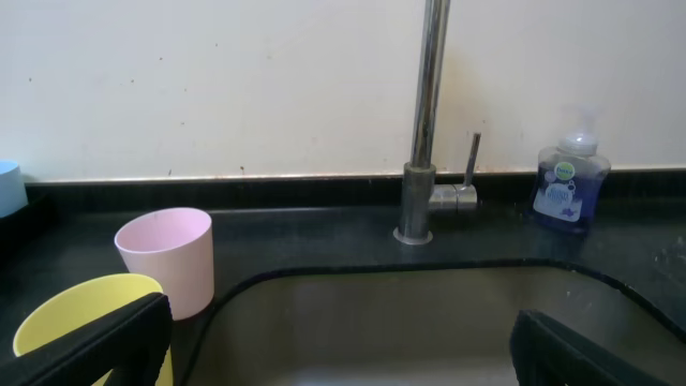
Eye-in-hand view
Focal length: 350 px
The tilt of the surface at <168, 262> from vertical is 2 deg.
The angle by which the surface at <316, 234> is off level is 0 deg.
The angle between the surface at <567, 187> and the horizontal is 86 deg.
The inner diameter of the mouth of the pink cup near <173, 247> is 0.07 meters.
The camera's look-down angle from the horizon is 26 deg.
